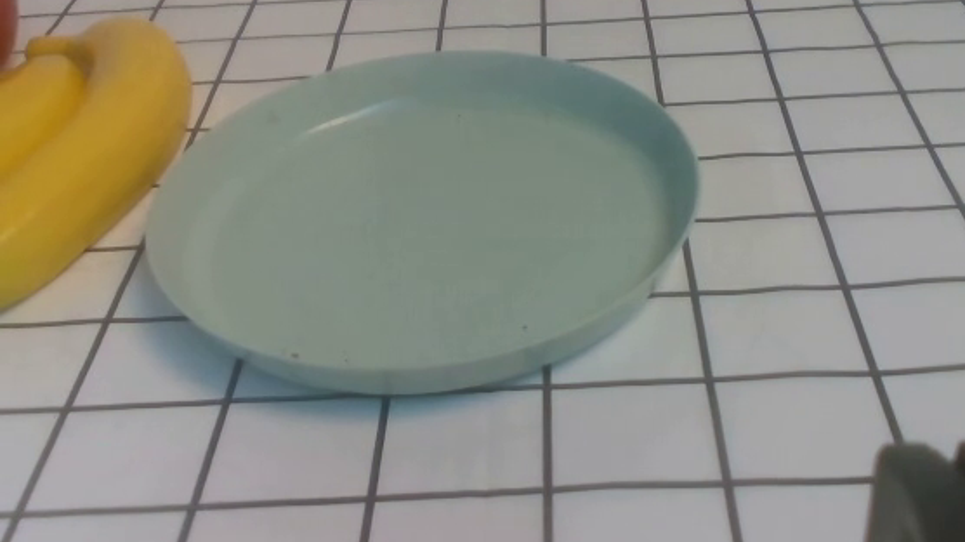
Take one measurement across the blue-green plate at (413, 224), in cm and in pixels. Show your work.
True size ≈ 19.3 cm
Edge pixels: (147, 243), (694, 204)
Size in the image = √((694 − 147)² + (243 − 204)²) = 548 px
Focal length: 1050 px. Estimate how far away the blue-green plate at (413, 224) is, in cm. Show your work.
Distance = focal length × true size / size in the image = 1050 × 19.3 / 548 = 37.0 cm
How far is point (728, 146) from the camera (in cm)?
43.8
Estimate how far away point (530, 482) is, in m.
0.30
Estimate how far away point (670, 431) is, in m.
0.31
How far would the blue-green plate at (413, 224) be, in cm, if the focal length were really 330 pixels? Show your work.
Distance = focal length × true size / size in the image = 330 × 19.3 / 548 = 11.6 cm
